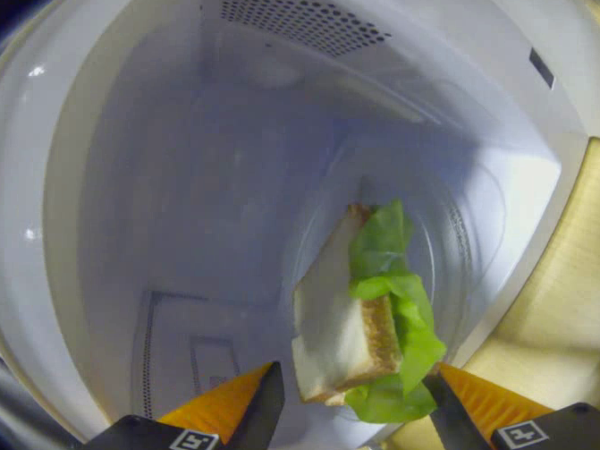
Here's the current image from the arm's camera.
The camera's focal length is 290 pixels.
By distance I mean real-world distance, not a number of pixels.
* **Distance (pixel column 590, row 269, pixel column 464, row 309):** 8.9 cm.
* **camera-to-pixel column 250, row 403 distance:** 9.4 cm.
* **foreground pick, pixel column 299, row 437 vs pixel column 464, row 309:** Pixel column 464, row 309.
* **proximity winner pixel column 476, row 184 vs pixel column 536, row 220:** Pixel column 536, row 220.
* **pixel column 590, row 269 camera range:** 10.0 cm.
